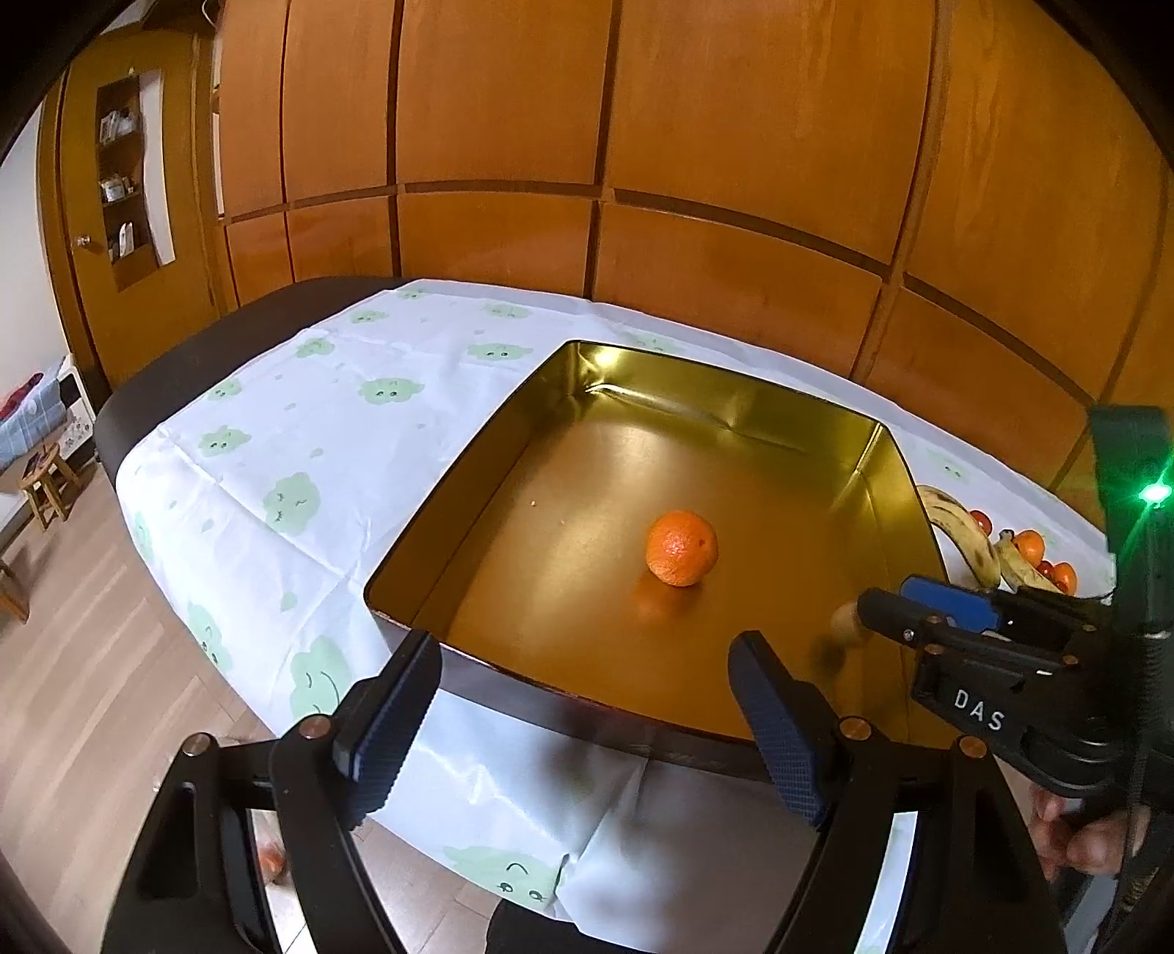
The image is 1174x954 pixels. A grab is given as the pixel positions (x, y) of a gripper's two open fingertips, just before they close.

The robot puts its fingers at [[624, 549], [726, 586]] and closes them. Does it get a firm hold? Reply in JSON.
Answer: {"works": true}

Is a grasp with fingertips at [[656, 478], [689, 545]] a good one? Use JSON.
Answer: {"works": false, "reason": "finger_hits_object"}

